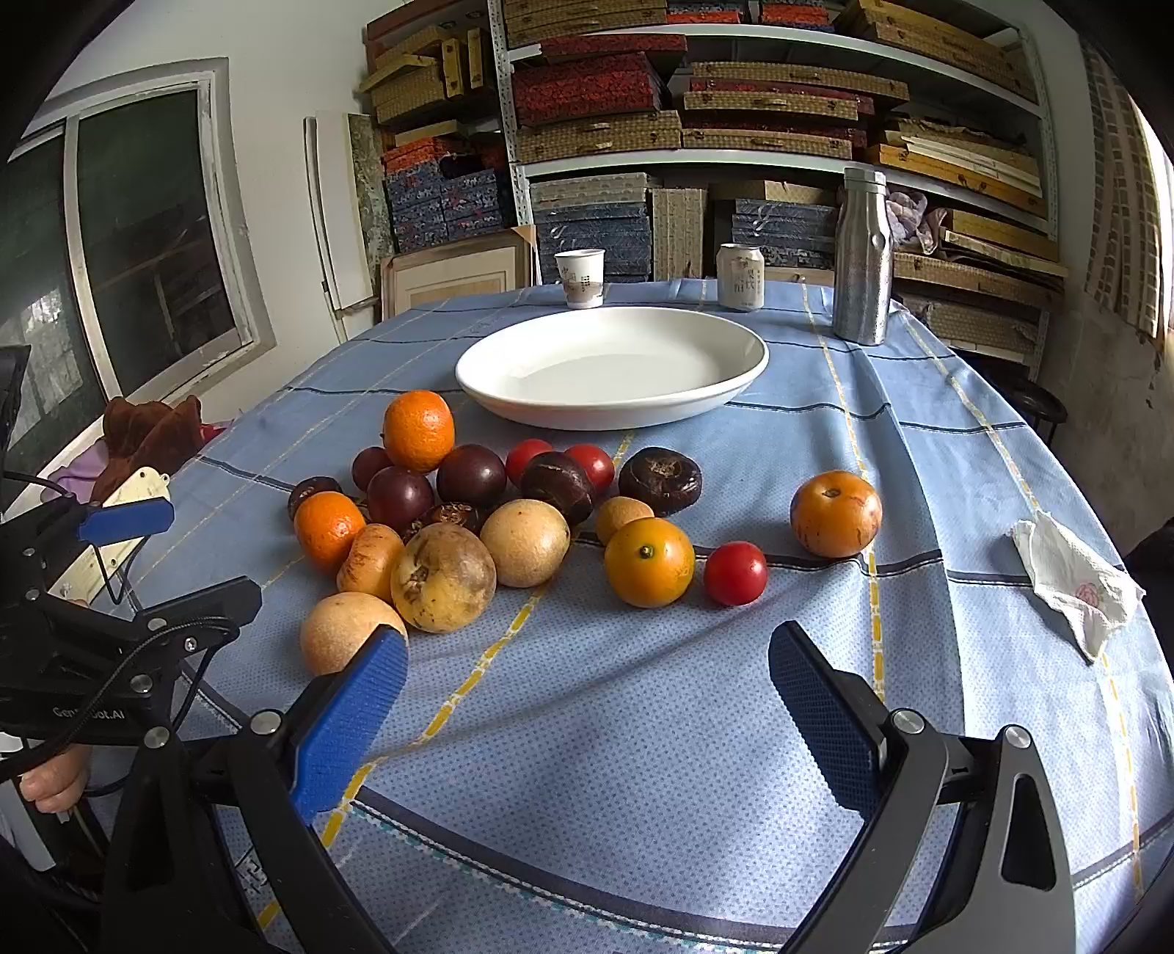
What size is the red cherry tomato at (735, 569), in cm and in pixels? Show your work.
True size: about 2.6 cm
Edge pixels: (735, 541), (735, 605)
Size in the image = 605 - 541 = 64 px
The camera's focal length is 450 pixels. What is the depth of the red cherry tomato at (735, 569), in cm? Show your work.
Distance = focal length * true size / size in the image = 450 * 2.6 / 64 = 18.3 cm
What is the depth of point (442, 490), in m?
0.239
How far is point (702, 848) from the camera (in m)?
0.097
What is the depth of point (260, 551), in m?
0.242
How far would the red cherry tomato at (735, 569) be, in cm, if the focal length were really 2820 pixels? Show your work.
Distance = focal length * true size / size in the image = 2820 * 2.6 / 64 = 114.6 cm
